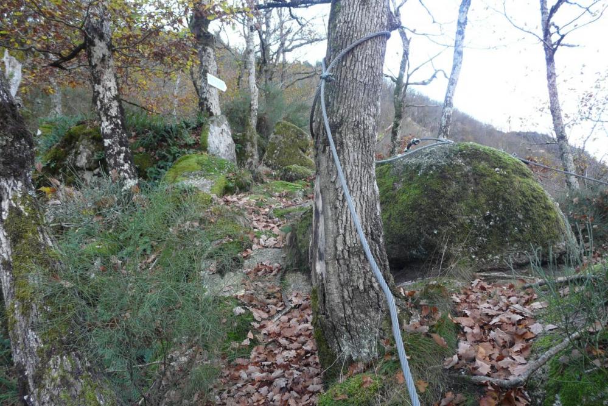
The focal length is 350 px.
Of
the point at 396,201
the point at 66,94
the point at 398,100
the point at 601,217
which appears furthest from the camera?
the point at 66,94

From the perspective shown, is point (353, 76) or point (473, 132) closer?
point (353, 76)

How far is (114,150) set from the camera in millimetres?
7281

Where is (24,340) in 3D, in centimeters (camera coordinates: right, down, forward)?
(-217, 107, 274)

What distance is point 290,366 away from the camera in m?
3.68

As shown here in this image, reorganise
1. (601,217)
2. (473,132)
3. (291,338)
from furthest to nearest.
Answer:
(473,132) → (601,217) → (291,338)

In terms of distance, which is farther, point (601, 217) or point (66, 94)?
point (66, 94)

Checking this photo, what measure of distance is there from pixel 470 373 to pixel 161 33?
9.85 m

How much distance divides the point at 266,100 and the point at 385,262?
1281cm

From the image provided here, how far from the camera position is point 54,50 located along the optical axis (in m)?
8.09

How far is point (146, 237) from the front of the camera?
3668 millimetres

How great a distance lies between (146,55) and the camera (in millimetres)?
9078

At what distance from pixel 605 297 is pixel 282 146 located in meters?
10.2

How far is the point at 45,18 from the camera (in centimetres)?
719

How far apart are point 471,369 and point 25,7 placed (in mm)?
10095

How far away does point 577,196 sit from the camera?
21.4ft

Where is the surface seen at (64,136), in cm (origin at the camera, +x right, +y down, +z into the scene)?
(-640, -177, 943)

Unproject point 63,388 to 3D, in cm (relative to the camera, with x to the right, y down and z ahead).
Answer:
(-181, 139, 266)

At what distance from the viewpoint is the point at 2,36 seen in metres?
7.50

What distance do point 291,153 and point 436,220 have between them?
7.51 m

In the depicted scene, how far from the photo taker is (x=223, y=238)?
5211 mm

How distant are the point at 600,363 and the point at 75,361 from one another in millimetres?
3505

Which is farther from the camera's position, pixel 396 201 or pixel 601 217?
pixel 601 217
